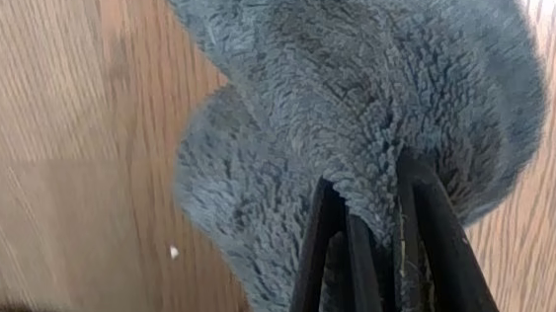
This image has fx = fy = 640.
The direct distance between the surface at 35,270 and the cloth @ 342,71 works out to 48.3 cm.
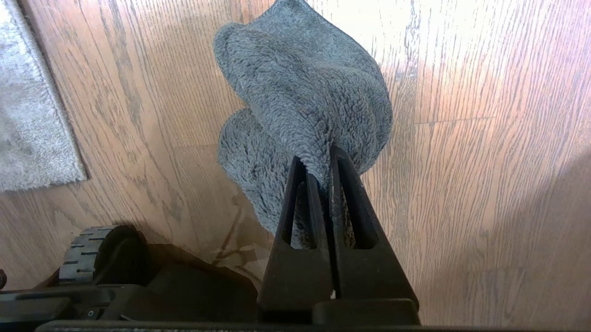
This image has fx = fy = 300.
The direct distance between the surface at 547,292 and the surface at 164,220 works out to 76.5 cm.
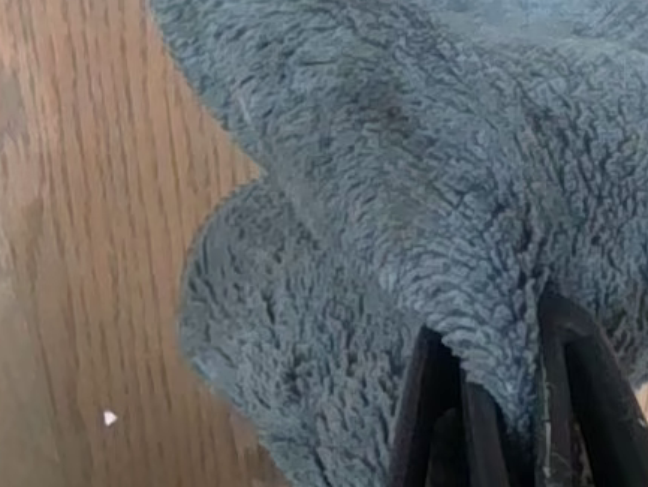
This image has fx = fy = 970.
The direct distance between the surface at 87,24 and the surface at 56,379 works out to 17.7 cm.
